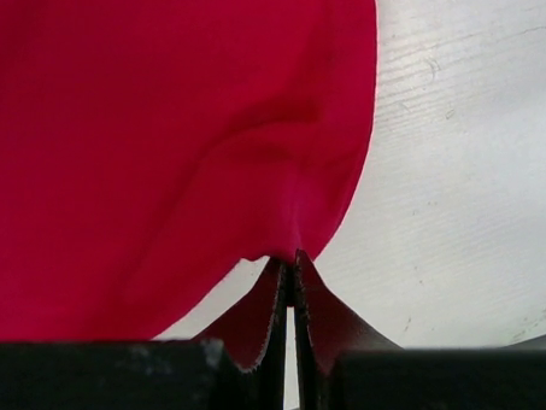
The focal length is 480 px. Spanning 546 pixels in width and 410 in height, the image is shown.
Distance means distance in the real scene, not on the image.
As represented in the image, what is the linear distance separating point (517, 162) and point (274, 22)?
13.2 centimetres

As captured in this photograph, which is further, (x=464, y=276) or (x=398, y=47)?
(x=464, y=276)

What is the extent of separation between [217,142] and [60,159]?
0.07 m

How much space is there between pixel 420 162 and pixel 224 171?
3.53 inches

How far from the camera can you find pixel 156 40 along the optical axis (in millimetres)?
182

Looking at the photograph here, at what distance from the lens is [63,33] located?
18.0 cm

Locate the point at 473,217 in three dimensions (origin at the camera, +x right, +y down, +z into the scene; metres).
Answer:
(0.099, 0.006, 0.230)

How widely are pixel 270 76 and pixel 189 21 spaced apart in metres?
0.04

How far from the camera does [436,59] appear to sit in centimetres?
19.7

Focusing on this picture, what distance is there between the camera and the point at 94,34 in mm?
181

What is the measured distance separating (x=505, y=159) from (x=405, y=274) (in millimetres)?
75

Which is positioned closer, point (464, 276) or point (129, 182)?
point (129, 182)

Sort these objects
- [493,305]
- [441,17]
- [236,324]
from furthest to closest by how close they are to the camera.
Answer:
[493,305] → [441,17] → [236,324]

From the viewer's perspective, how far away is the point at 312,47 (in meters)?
0.18

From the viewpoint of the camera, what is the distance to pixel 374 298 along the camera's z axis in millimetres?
247

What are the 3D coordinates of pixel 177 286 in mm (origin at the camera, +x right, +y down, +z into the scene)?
(-44, 37, 222)

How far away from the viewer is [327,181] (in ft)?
0.67

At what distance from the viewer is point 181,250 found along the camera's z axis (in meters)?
0.21

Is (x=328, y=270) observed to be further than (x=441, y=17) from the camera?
Yes

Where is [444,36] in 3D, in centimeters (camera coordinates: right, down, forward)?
(7.2, -7.0, 19.3)

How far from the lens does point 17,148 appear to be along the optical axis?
196 mm

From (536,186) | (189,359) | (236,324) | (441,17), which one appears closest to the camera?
(189,359)
